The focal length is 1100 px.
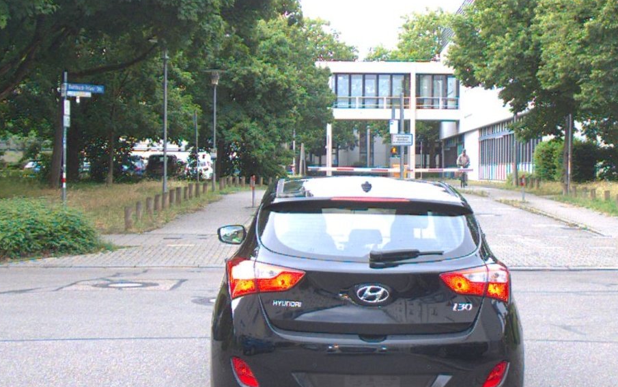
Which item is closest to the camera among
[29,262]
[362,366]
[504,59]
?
[362,366]

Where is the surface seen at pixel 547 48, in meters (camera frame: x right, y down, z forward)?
(8.70, -5.05, 39.87)

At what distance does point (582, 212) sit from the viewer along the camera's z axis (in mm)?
29984

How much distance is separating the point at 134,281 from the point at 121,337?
5102 millimetres

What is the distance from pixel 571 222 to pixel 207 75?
27244 mm

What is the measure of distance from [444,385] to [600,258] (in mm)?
13920

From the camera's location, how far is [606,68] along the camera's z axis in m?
36.5

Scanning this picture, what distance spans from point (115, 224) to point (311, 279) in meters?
19.1

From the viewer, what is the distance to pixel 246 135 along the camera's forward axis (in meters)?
50.1

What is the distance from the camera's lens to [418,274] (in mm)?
5743

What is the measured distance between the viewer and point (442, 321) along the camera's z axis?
5.70 m

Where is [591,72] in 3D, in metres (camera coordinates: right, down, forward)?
(9.47, -3.84, 36.54)

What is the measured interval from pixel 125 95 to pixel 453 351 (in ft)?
138

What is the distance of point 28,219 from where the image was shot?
18902mm

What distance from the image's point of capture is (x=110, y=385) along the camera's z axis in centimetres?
799

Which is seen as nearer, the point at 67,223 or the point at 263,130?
the point at 67,223

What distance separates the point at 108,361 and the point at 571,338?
419 centimetres

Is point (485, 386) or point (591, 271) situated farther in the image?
point (591, 271)

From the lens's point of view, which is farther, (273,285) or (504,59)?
(504,59)

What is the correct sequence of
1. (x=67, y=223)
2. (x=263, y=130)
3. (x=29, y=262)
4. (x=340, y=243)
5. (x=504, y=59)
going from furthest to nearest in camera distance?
1. (x=263, y=130)
2. (x=504, y=59)
3. (x=67, y=223)
4. (x=29, y=262)
5. (x=340, y=243)

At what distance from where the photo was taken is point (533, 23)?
42.2 metres

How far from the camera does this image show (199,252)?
63.8 ft

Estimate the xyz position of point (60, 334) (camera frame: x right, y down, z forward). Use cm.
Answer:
(-233, 126, 1049)
